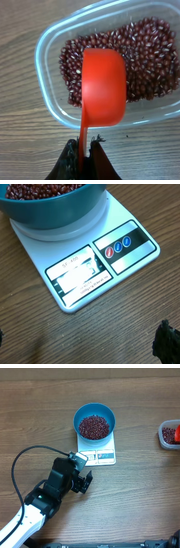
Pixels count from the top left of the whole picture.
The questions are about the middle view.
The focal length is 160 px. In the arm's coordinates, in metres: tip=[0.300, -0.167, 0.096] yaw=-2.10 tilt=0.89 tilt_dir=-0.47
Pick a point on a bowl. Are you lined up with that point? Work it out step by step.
Bowl: at (50, 209)
Spot straight below the gripper: (85, 340)
Offset right in the picture ≈ -0.029 m
Offset up in the picture ≈ 0.111 m
Picture right, in the arm's axes = (cos(yaw), sin(yaw)) = (cos(-2.10), sin(-2.10)) = (-0.505, -0.863)
Picture up, in the arm's axes = (-sin(yaw), cos(yaw)) = (0.863, -0.505)
Move = offset right * picture right + offset up * picture up = -0.029 * (-0.505, -0.863) + 0.111 * (0.863, -0.505) = (0.110, -0.031) m
New position = tip + move = (0.300, -0.167) + (0.110, -0.031) = (0.410, -0.198) m
Length of the move = sqrt(0.110^2 + (-0.031)^2) = 0.114 m
Lined up (within 0.02 m)? 0.114 >= 0.02, so no
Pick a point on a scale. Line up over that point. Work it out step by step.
Scale: at (85, 269)
Spot straight below the gripper: (85, 340)
Offset right in the picture ≈ 0.001 m
Offset up in the picture ≈ 0.082 m
Picture right, in the arm's axes = (cos(yaw), sin(yaw)) = (cos(-2.10), sin(-2.10)) = (-0.505, -0.863)
Picture up, in the arm's axes = (-sin(yaw), cos(yaw)) = (0.863, -0.505)
Move = offset right * picture right + offset up * picture up = 0.001 * (-0.505, -0.863) + 0.082 * (0.863, -0.505) = (0.070, -0.042) m
New position = tip + move = (0.300, -0.167) + (0.070, -0.042) = (0.370, -0.209) m
Length of the move = sqrt(0.070^2 + (-0.042)^2) = 0.082 m
Lined up already (within 0.02 m)? 0.082 >= 0.02, so no
